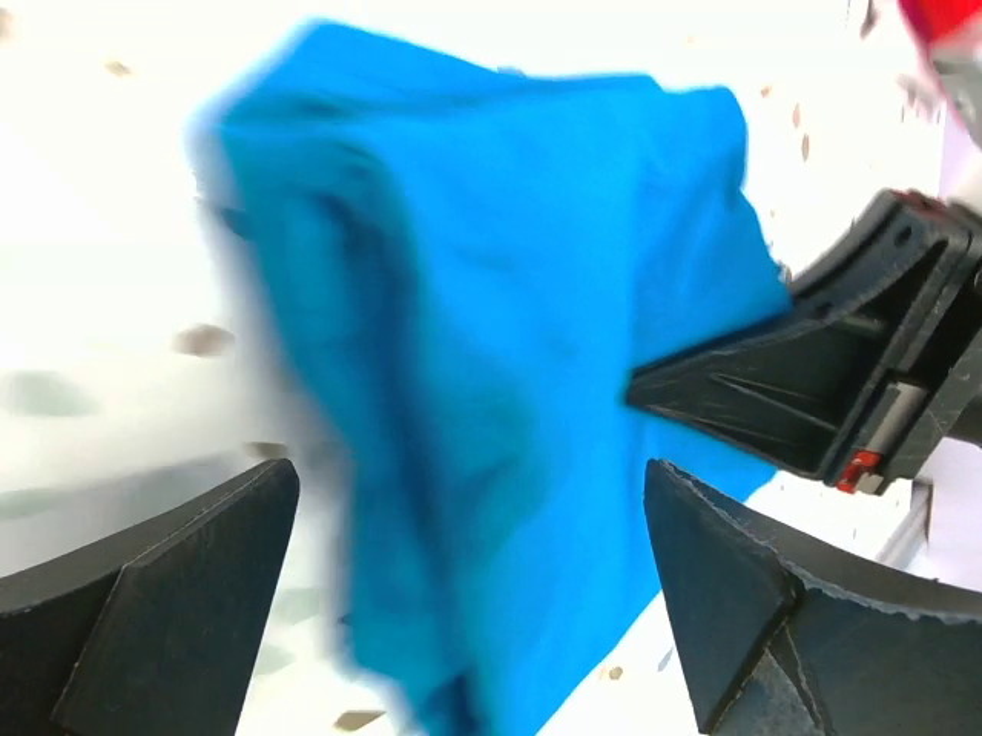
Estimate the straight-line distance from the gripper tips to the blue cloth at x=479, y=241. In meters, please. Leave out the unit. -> 0.062
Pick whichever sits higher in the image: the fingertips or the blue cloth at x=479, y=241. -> the blue cloth at x=479, y=241
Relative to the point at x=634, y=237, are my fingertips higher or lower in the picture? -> lower
